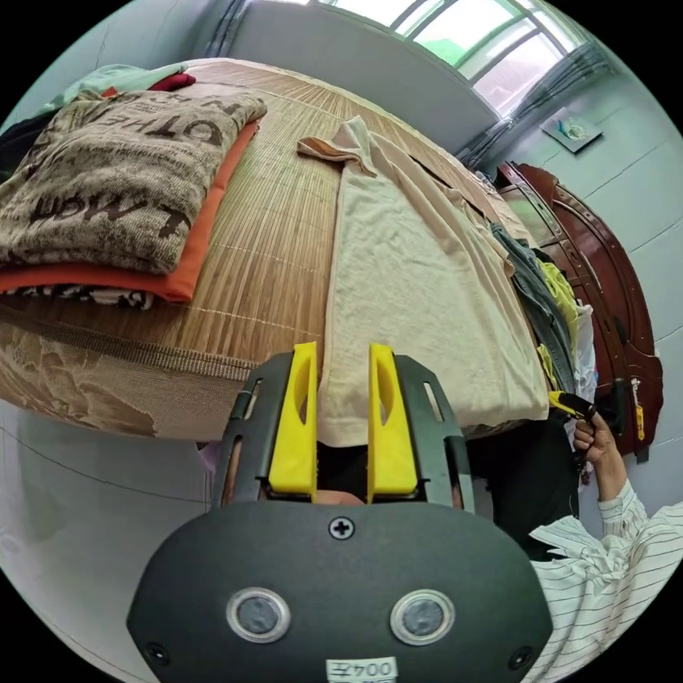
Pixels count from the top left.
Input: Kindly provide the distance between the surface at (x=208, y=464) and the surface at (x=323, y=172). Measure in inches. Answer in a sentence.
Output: That's roughly 31.8 inches.
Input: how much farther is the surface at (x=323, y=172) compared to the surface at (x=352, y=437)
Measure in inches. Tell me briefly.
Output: Roughly 6.1 inches farther from the camera.
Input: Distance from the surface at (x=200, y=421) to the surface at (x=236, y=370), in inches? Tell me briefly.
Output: Approximately 3.3 inches.
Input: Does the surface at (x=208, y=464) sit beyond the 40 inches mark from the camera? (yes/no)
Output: No
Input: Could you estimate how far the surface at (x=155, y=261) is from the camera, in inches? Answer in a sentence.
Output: That's 4.9 inches.
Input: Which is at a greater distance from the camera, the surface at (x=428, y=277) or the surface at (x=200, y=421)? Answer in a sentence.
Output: The surface at (x=428, y=277) is further.
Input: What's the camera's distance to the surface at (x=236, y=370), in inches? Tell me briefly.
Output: 6.6 inches or so.
